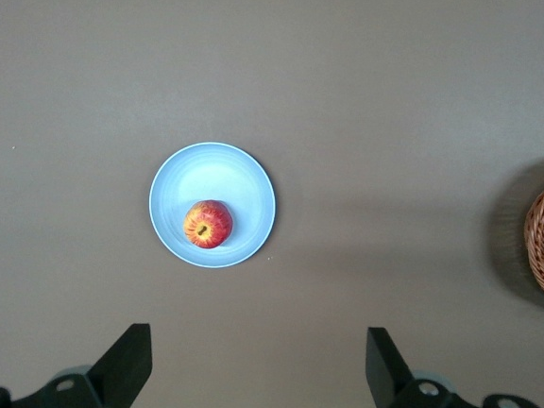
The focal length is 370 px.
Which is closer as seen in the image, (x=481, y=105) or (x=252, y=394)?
(x=481, y=105)

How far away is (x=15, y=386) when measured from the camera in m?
0.662

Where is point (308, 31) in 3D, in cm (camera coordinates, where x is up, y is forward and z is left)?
(26.3, 55.9, -5.6)

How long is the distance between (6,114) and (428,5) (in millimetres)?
685

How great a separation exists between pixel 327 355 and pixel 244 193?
12.31 inches

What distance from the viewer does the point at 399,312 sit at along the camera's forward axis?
0.604 m

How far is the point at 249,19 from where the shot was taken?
1.843 feet

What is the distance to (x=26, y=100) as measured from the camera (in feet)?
1.958

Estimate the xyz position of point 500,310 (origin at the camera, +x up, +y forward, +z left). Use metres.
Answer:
(-0.178, 0.594, -0.382)

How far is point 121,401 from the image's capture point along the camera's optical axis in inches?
4.87

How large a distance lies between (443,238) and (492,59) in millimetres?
285

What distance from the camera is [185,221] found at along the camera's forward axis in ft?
1.798

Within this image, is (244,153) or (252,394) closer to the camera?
(244,153)

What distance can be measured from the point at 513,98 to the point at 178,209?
21.76 inches

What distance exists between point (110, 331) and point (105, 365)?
0.593 m

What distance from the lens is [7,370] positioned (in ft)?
2.160

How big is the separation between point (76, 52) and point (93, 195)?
22.5 cm

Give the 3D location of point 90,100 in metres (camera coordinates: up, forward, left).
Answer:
(0.165, 0.591, 0.289)

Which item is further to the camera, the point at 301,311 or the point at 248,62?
the point at 301,311

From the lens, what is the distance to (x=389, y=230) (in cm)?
58.9

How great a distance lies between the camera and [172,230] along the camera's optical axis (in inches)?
23.53
